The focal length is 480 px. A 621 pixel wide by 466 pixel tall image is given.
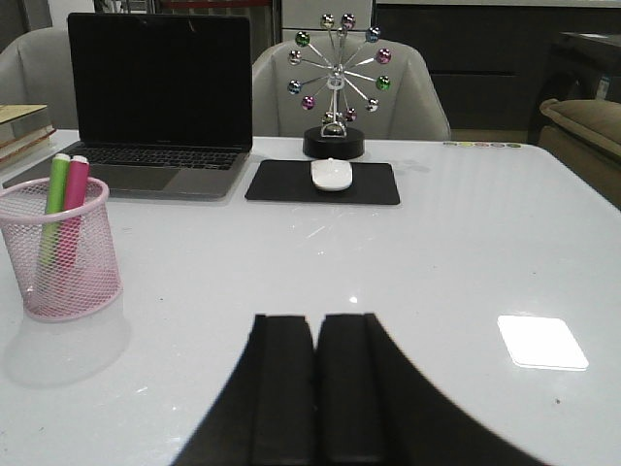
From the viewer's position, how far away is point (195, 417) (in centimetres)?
31.8

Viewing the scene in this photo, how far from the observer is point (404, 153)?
819mm

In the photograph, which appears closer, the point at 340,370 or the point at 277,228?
the point at 340,370

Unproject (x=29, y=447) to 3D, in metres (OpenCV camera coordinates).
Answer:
(-0.172, 0.139, 0.297)

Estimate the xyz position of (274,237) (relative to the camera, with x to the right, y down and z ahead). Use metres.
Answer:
(-0.038, 0.018, 0.541)

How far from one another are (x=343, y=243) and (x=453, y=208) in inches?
7.02

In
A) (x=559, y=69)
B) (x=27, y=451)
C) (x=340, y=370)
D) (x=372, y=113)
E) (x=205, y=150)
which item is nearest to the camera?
(x=340, y=370)

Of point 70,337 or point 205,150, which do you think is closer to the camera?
point 70,337

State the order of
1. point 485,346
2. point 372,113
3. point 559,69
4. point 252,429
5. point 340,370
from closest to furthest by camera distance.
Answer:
point 252,429 < point 340,370 < point 485,346 < point 372,113 < point 559,69

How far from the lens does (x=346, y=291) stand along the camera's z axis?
0.447 m

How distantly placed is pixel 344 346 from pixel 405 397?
0.96 inches

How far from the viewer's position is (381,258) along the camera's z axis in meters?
0.502

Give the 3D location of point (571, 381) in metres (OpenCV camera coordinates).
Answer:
(0.191, 0.115, 0.350)

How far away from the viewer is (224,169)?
0.713 m

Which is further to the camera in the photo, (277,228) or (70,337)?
(277,228)

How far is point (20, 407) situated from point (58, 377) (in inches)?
1.21

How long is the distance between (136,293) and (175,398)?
0.141m

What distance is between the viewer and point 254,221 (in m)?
0.576

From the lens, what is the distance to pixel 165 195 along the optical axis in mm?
637

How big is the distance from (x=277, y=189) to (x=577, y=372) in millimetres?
420

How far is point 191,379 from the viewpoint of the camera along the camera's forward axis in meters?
0.348

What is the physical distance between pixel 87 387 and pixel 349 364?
0.305m

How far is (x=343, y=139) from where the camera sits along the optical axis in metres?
0.786
